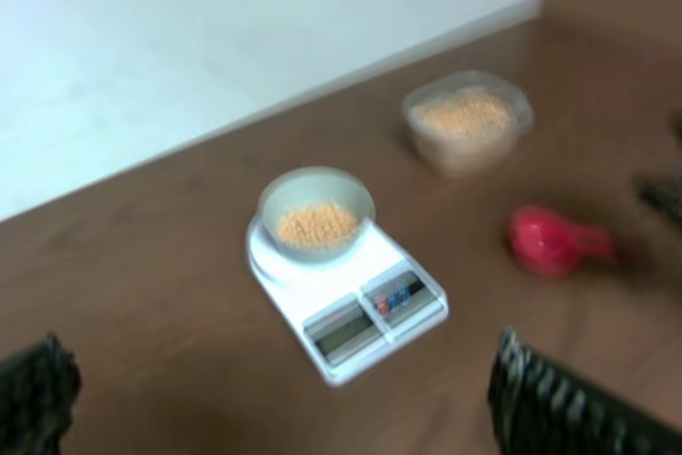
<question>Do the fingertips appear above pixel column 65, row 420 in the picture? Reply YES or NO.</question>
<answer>YES</answer>
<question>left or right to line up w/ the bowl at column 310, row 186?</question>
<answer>right</answer>
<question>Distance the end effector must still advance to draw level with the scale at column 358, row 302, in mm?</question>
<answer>~300 mm</answer>
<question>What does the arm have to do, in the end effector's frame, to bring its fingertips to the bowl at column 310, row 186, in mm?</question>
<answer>right 30 mm, down 136 mm and forward 415 mm</answer>
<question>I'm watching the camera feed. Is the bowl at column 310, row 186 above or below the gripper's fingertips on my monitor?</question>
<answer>above</answer>
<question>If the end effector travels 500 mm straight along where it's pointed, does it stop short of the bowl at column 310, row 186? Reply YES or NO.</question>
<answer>NO</answer>
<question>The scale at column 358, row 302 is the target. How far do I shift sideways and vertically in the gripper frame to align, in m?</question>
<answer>right 0.076 m and down 0.217 m</answer>
